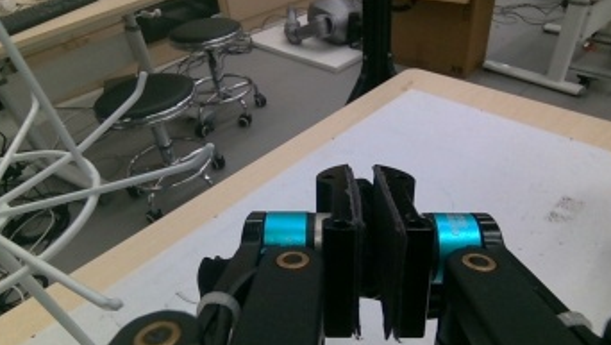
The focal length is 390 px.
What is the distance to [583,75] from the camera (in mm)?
1837

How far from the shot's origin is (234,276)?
0.073 m

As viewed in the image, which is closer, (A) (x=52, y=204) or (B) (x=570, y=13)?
(A) (x=52, y=204)

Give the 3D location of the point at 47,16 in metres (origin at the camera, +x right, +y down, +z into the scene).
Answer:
(-0.771, -0.465, 1.199)

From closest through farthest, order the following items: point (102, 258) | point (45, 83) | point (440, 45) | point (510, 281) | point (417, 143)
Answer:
point (510, 281) → point (102, 258) → point (417, 143) → point (45, 83) → point (440, 45)

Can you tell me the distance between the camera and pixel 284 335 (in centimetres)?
5.2

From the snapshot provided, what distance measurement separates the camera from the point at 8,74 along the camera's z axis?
140.6 centimetres

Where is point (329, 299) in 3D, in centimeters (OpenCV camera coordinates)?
(0.5, 2.7, 8.1)

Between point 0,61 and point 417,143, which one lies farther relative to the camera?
point 0,61

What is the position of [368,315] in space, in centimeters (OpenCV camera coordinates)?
(5.6, 12.6, 33.6)

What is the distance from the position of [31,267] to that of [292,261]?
0.124 m

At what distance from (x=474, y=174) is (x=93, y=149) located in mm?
1748

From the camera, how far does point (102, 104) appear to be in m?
1.219

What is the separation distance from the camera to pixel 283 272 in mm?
65

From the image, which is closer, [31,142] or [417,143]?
[417,143]

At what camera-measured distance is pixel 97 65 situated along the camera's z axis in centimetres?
168.2

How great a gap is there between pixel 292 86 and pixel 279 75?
16.6cm

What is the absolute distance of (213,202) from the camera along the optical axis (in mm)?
495

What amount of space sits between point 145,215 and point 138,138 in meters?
0.520

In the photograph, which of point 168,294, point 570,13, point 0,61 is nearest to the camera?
point 168,294

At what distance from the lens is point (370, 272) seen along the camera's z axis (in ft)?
0.310

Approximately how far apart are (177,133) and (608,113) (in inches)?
76.15

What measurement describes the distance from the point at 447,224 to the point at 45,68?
1802 mm
